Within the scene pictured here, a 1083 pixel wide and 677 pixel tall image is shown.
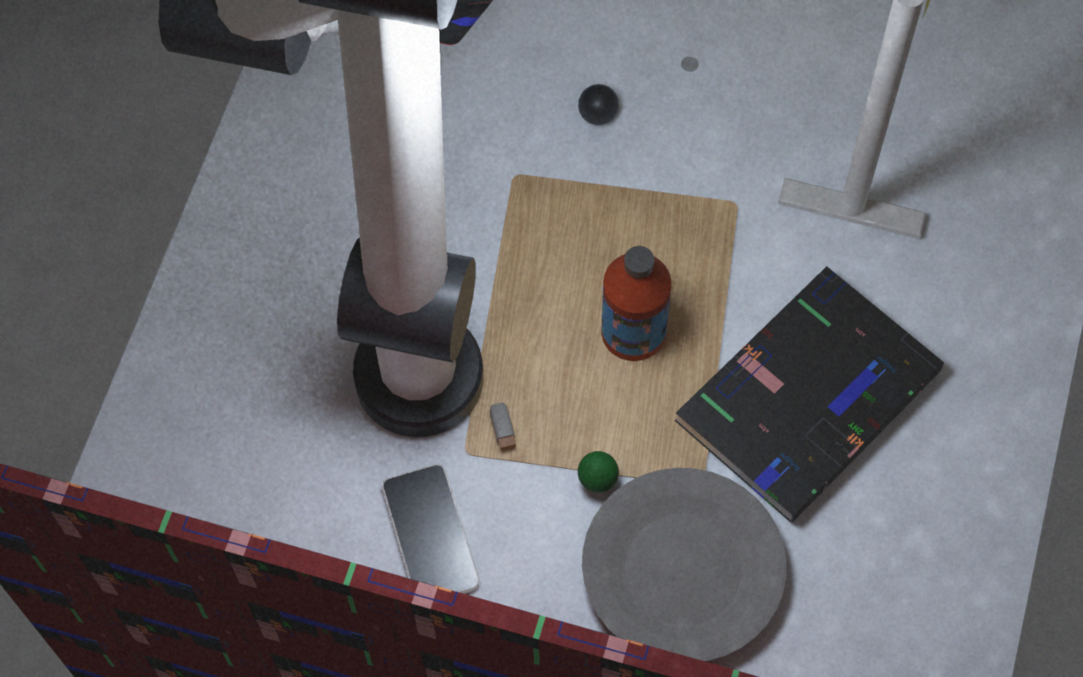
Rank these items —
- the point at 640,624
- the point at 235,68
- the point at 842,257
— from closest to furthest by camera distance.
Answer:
1. the point at 640,624
2. the point at 842,257
3. the point at 235,68

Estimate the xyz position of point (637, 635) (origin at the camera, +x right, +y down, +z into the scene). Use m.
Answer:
(0.096, 0.296, 2.024)

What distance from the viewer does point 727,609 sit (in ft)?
6.71

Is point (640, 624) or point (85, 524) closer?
point (85, 524)

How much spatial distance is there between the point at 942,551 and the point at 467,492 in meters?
0.49

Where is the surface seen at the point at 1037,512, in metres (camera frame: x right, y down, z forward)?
(0.512, 0.180, 2.093)

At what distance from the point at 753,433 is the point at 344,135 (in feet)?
1.91

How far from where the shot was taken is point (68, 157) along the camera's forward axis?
328.8cm

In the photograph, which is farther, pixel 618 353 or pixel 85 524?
pixel 618 353

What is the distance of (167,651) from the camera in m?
2.08

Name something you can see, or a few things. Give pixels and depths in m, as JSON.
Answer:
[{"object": "phone", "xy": [430, 529], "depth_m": 2.082}, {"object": "plug", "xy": [503, 426], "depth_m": 2.118}]

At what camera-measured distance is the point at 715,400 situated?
212.2 centimetres

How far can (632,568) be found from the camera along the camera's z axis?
2.07 meters

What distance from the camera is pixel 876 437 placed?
2.13 m

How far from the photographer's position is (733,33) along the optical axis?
92.29 inches

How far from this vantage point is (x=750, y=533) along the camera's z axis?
6.804 feet

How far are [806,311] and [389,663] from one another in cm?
61.6

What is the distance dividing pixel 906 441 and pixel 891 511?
81 millimetres
